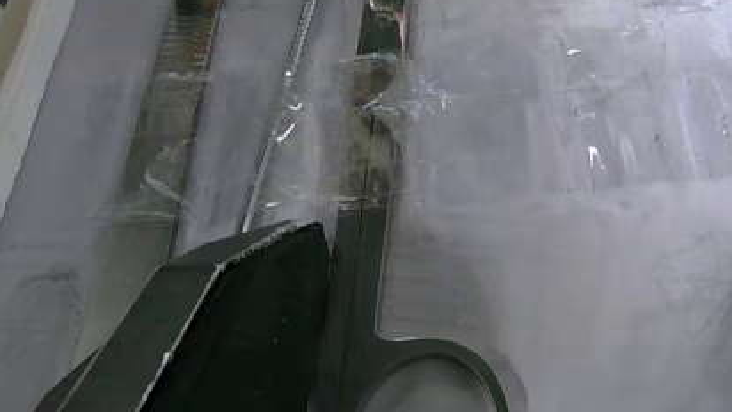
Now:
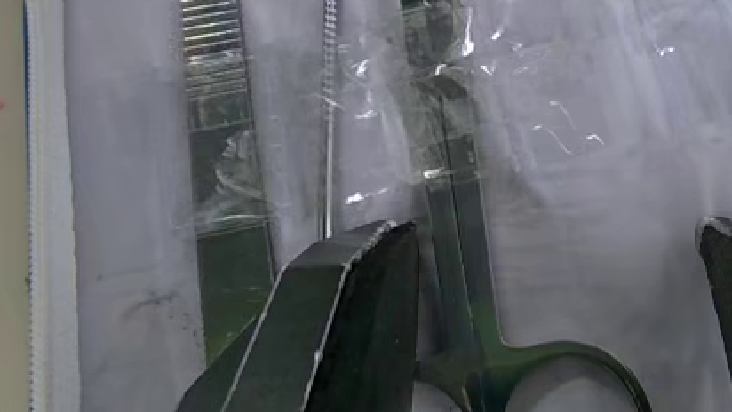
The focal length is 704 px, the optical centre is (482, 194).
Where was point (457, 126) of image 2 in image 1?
[371, 159]
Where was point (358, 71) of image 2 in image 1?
[297, 103]
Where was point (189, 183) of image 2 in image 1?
[118, 178]
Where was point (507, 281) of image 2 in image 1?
[382, 308]
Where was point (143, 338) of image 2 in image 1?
[31, 305]
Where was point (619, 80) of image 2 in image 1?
[538, 139]
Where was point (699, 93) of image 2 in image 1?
[614, 160]
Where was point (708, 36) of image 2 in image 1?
[634, 110]
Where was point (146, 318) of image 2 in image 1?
[41, 288]
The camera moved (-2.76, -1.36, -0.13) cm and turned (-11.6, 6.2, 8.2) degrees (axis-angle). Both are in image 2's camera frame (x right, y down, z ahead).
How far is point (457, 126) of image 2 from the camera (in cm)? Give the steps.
Match in image 1: (371, 159)
Lens distortion: small
Without the rotation = (371, 159) rotated by (11.6, -6.2, -8.2) degrees = (272, 33)
Disparity in x = 272 - 457 = -185 px
Pixels from centre = 272 - 482 = -210 px
Depth = (focal length * move right - pixels from centre * move ahead) / disparity = (704 * (-2.76) - (-210) * (-0.13)) / (-185) = (-1943.04 - 27.3) / (-185) = -1970.34 / (-185) = 10.7 cm
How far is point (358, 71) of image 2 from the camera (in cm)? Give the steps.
Match in image 1: (297, 103)
Lens distortion: small
Without the rotation = (297, 103) rotated by (11.6, -6.2, -8.2) degrees = (179, -18)
Disparity in x = 179 - 358 = -179 px
Pixels from centre = 179 - 482 = -303 px
Depth = (focal length * move right - pixels from centre * move ahead) / disparity = (704 * (-2.76) - (-303) * (-0.13)) / (-179) = (-1943.04 - 39.39) / (-179) = -1982.43 / (-179) = 11.1 cm
